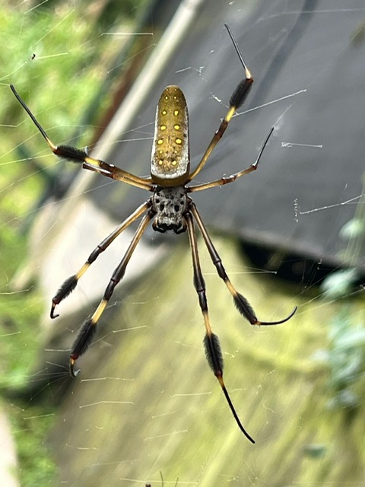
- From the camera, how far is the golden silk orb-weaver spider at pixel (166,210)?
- 0.208 meters
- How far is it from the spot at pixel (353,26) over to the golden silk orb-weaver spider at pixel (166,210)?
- 0.107 meters
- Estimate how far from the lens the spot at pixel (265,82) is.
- 0.265 meters
